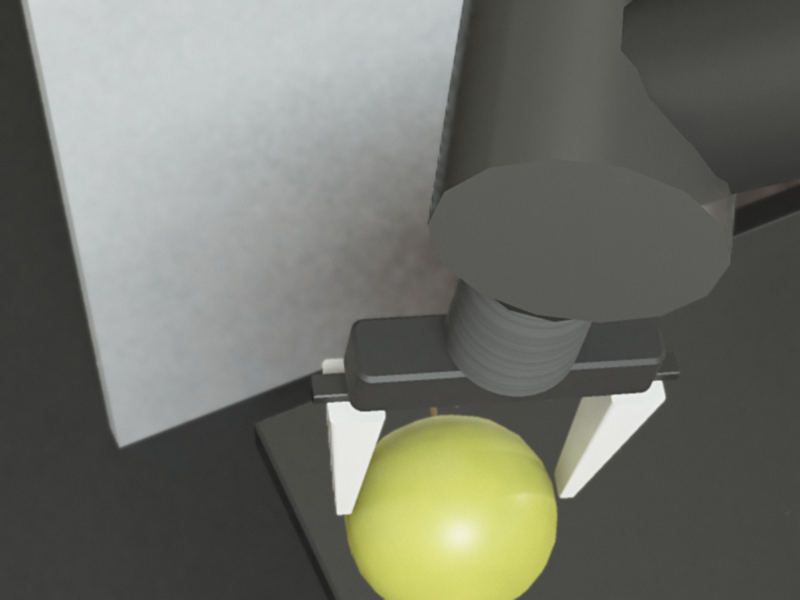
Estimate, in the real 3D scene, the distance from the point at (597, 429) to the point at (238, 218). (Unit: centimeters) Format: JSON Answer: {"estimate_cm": 85.9}
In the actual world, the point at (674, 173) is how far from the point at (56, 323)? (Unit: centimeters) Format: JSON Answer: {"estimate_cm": 137.0}
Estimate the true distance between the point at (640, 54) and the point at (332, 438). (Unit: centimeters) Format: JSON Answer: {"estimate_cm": 24.6}
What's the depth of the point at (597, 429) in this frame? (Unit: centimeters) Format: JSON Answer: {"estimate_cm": 92.8}
